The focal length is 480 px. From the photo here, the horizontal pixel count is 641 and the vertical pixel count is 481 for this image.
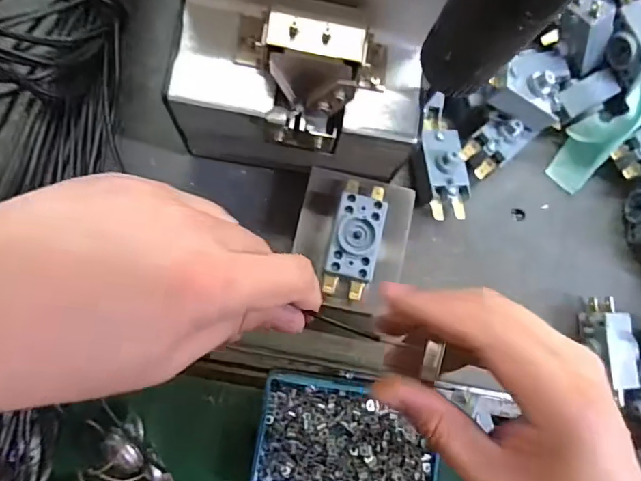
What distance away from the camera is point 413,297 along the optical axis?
18.3 centimetres

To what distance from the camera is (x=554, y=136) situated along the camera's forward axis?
33.9 centimetres

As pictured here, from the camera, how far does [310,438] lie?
31.1 cm

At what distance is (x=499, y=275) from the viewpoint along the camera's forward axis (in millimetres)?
319

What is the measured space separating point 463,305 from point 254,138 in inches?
5.67

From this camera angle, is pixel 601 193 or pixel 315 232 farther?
pixel 601 193

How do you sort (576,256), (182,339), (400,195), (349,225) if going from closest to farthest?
(182,339) < (349,225) < (400,195) < (576,256)

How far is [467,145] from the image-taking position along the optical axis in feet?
1.01

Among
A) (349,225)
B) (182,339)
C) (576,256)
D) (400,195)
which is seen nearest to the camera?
(182,339)

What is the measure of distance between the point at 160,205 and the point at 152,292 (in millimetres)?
31

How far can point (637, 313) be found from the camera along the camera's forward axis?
313 mm

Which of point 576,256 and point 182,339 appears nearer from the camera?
point 182,339

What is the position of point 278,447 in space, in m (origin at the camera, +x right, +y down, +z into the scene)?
(-0.026, 0.130, 0.308)

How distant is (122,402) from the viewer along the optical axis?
30.3 cm

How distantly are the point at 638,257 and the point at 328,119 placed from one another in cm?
24.5

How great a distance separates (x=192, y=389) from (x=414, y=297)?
0.19 metres

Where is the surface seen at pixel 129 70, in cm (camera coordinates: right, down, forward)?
(-10.9, -9.7, 28.5)

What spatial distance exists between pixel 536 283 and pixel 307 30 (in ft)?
0.72

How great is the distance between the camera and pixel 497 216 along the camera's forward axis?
0.33 meters

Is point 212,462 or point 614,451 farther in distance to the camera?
point 212,462

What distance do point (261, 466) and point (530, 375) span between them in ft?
0.65

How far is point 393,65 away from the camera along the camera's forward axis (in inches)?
9.84

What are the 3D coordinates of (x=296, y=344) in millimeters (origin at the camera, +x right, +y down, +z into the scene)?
(-15, 66, 309)
